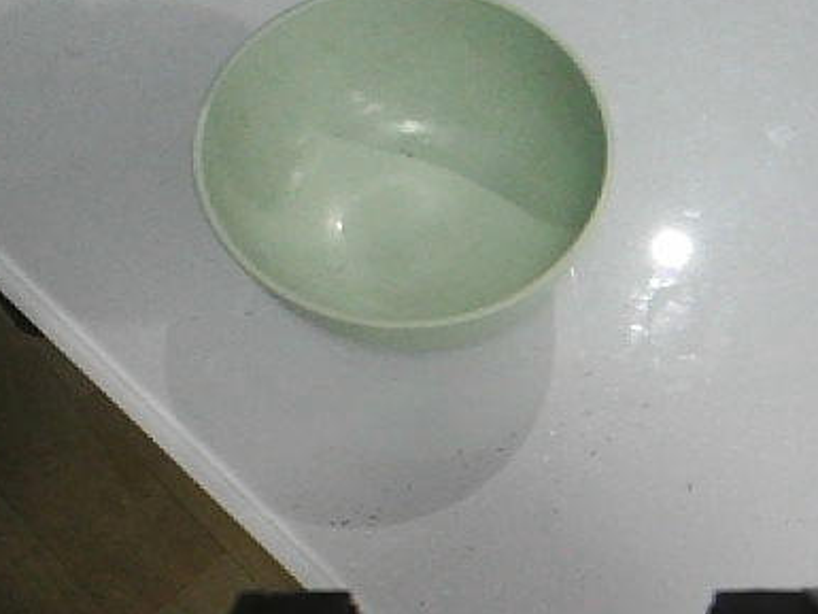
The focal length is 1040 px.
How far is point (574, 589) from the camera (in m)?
0.341
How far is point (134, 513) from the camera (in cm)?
110.5
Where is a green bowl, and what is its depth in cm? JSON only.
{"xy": [400, 137], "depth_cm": 39.9}
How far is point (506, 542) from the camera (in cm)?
34.6
